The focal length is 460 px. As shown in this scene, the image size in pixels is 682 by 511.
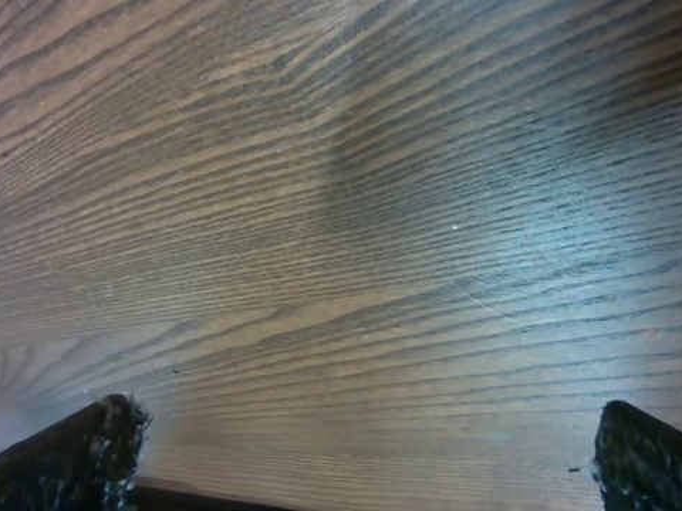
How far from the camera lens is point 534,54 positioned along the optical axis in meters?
0.109

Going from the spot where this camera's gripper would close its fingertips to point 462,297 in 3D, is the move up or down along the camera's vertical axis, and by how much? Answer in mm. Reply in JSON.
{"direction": "up", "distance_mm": 19}

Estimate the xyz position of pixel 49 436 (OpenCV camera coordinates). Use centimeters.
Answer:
(-4.6, 2.9, 7.6)

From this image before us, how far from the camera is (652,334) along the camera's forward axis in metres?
0.144

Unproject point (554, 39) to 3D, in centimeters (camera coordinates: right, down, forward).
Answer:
(5.1, -5.1, 10.5)

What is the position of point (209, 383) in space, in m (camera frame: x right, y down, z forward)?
(-0.079, 0.078, 0.286)

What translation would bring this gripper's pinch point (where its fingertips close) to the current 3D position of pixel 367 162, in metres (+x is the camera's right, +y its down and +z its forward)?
(0.002, -0.064, 0.052)

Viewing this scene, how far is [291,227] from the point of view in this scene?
0.581 feet

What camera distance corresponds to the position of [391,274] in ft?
0.566

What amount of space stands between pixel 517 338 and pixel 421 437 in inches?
3.80

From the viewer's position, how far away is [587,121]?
0.113 meters

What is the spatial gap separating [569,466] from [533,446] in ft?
0.064

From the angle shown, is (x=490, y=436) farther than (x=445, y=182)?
Yes

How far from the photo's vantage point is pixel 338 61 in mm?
130

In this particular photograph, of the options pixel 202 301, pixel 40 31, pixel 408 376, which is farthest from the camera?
pixel 202 301

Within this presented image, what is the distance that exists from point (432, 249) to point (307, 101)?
6.3 cm

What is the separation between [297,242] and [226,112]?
54 millimetres

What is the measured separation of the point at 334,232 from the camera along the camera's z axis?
0.559ft

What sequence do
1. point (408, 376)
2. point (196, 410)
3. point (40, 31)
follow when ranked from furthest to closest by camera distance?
point (196, 410), point (408, 376), point (40, 31)

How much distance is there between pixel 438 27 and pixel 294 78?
0.149 ft

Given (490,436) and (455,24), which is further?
(490,436)

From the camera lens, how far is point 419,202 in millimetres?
148

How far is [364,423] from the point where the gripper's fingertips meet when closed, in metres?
0.163

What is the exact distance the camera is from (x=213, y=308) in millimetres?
232

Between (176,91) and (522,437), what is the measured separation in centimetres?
20.1

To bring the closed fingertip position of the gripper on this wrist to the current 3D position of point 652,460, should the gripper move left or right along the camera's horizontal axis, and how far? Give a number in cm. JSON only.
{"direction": "right", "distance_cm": 4.7}

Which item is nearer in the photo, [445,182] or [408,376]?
[445,182]
